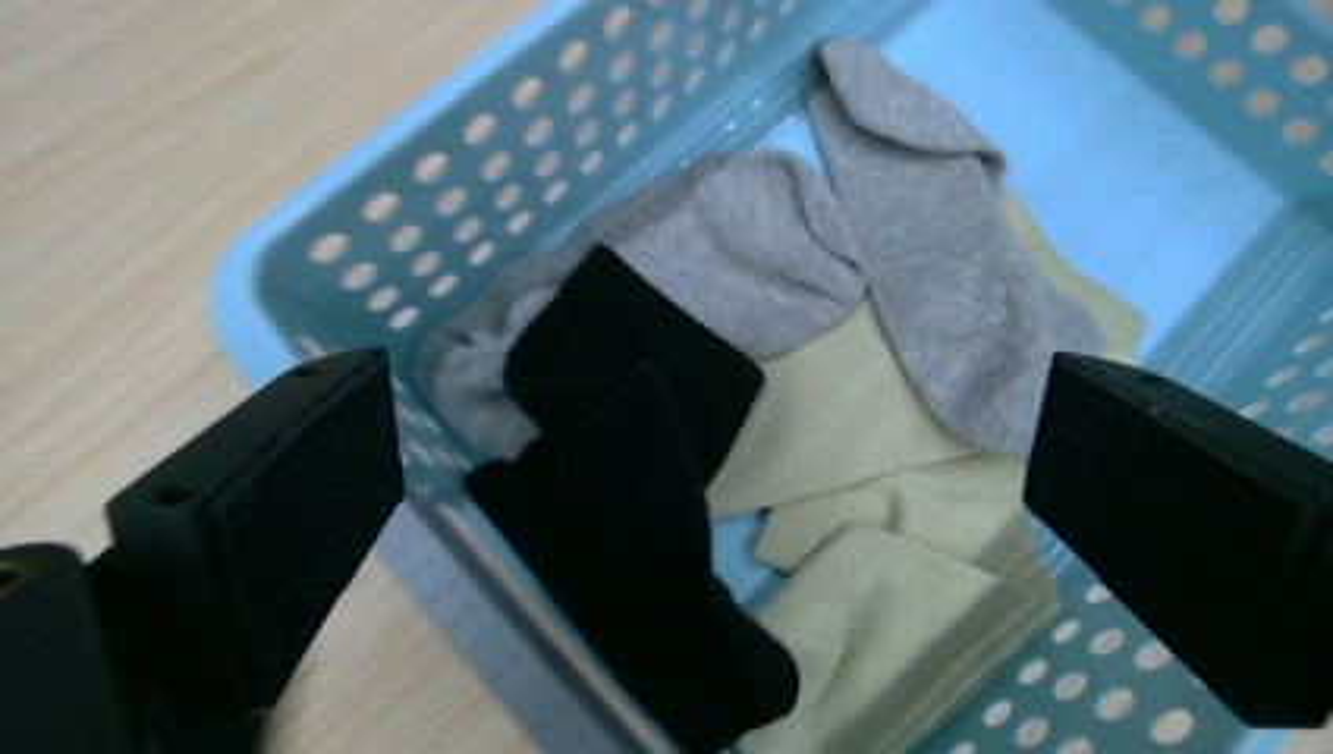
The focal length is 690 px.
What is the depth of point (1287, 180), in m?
0.236
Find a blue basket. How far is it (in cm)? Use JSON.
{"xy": [1149, 102], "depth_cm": 24.9}
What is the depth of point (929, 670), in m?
0.191
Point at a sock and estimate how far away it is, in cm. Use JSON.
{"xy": [979, 322], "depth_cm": 20.8}
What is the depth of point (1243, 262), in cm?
23.7
